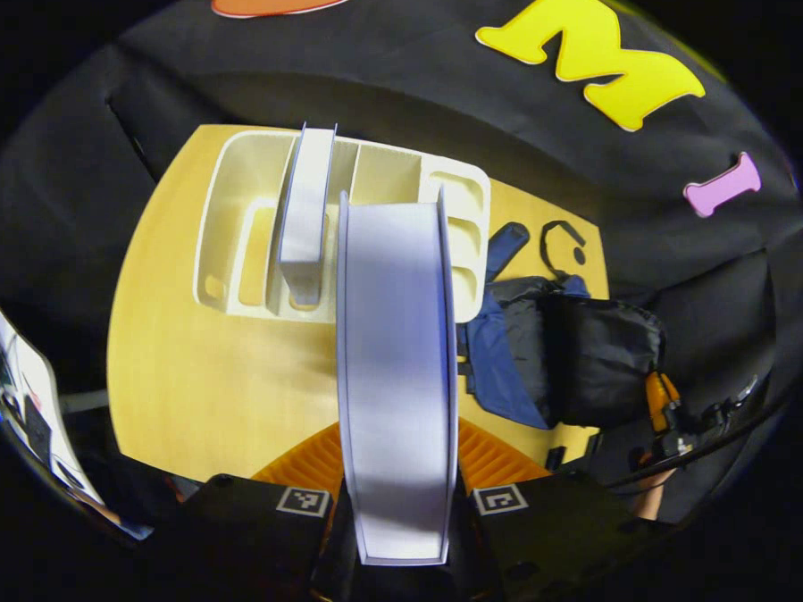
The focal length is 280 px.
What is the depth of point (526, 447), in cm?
50.6
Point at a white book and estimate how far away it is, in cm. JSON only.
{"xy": [394, 271], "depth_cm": 10.2}
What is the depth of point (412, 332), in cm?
9.8
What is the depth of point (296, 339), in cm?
40.1
